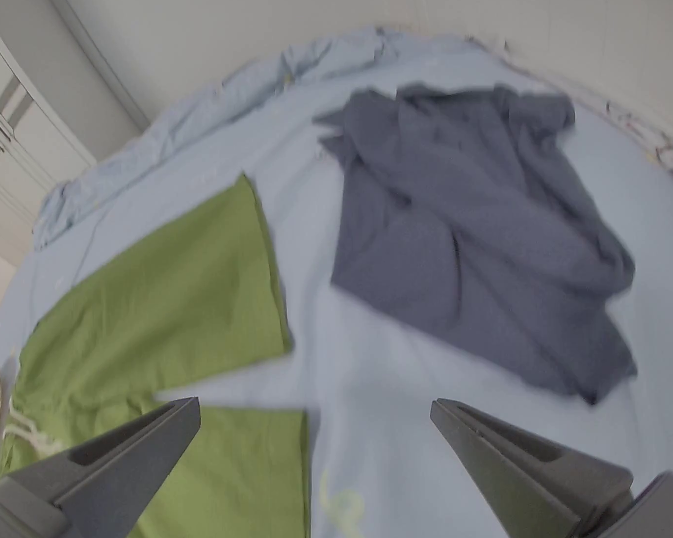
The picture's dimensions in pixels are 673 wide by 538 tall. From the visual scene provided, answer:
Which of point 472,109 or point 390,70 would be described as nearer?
point 472,109

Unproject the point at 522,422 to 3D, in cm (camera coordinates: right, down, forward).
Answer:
(10.6, 8.3, 11.1)

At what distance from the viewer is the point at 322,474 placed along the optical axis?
0.12 metres

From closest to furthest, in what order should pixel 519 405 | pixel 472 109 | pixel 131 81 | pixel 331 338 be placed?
pixel 519 405 < pixel 331 338 < pixel 472 109 < pixel 131 81

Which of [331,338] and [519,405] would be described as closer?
[519,405]

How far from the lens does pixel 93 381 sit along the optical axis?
6.09 inches

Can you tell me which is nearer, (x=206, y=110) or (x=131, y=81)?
(x=206, y=110)

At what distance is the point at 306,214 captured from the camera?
25.0cm

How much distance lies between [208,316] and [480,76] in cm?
59.0

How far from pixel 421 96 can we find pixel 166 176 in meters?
0.48

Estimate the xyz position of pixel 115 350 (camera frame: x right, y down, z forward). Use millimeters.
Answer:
(-194, 71, 168)

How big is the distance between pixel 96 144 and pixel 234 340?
1.45 m

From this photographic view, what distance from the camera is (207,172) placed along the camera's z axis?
380mm

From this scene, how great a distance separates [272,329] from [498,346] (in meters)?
0.15

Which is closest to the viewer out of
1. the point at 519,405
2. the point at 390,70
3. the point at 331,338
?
the point at 519,405

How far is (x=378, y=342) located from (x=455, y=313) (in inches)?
2.04

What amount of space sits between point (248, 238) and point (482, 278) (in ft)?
0.65

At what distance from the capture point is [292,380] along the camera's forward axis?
15.7 centimetres

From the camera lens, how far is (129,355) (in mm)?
168

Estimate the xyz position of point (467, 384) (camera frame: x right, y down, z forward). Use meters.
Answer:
(0.078, 0.066, 0.132)

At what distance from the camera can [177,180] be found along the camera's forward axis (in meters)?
0.40

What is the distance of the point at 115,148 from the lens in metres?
0.98

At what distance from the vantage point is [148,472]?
4.8cm
